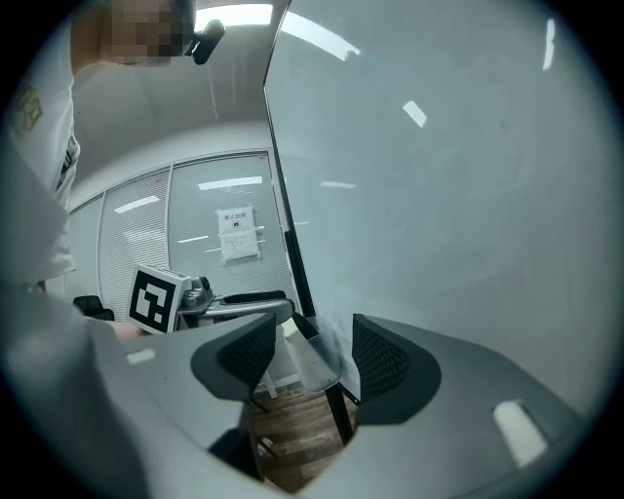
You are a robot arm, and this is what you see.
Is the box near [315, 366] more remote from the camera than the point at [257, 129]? no
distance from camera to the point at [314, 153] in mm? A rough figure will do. 167 mm
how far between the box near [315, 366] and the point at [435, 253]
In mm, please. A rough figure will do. 201 mm
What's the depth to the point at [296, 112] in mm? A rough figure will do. 183 mm
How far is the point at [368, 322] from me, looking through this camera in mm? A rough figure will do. 77 mm
